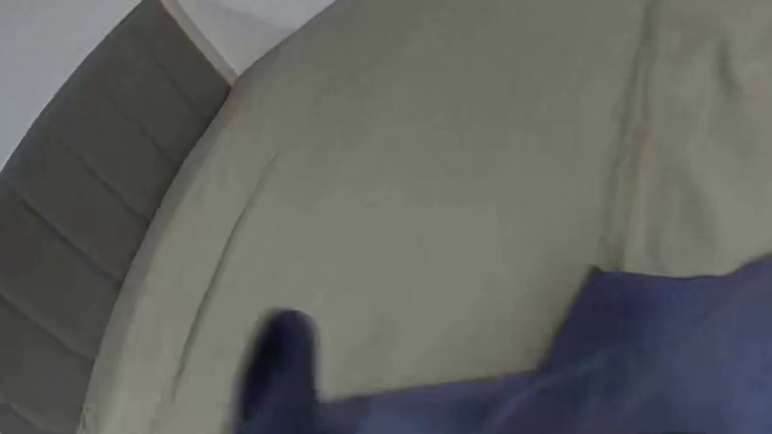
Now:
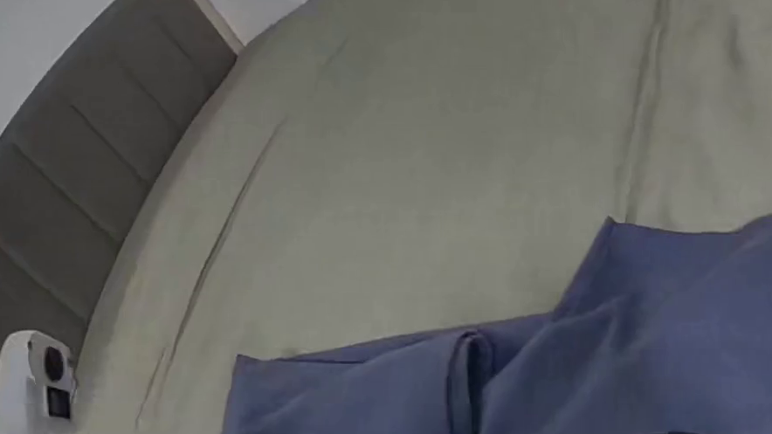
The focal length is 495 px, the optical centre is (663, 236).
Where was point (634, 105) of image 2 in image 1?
[623, 135]
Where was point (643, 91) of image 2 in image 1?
[631, 119]
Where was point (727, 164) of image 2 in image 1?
[720, 198]
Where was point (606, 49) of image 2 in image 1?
[594, 75]
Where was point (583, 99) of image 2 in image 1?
[571, 130]
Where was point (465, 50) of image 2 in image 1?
[453, 79]
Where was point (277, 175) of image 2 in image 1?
[271, 213]
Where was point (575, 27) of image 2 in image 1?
[562, 52]
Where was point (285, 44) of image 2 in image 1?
[279, 73]
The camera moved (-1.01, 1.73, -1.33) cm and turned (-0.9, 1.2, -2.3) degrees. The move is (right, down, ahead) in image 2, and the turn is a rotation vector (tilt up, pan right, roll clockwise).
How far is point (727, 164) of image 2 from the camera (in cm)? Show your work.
Match in image 1: (720, 198)
Lens distortion: small
Without the rotation = (720, 198) rotated by (0.9, -1.2, 2.3) degrees = (711, 192)
Disparity in y = 192 - 164 = 28 px
Pixels from centre = 192 - 236 = -44 px
Depth = (focal length * move down - pixels from centre * move ahead) / disparity = (495 * 1.73 - (-44) * (-1.33)) / 28 = (856.35 - 58.52) / 28 = 797.83 / 28 = 28.5 cm
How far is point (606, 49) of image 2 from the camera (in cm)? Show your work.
Match in image 1: (594, 75)
Lens distortion: too large to triangulate
Estimated depth ~ 37.3 cm
